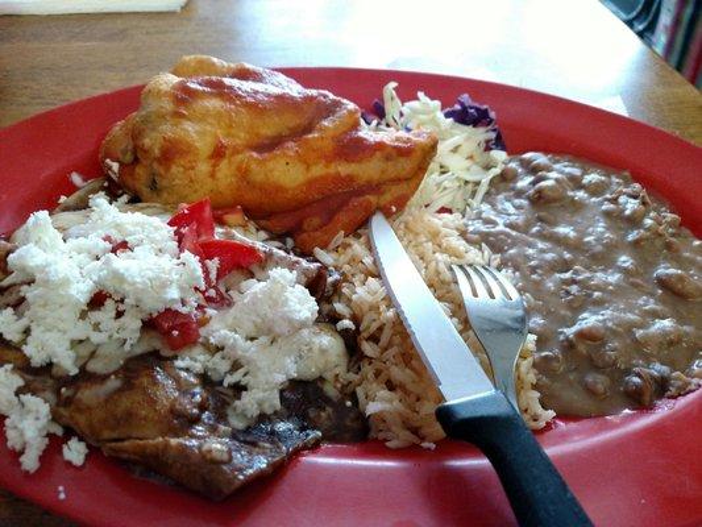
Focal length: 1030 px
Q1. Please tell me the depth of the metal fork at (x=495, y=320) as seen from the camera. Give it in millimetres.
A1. Its depth is about 414 millimetres.

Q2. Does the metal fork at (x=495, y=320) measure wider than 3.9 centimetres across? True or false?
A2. false

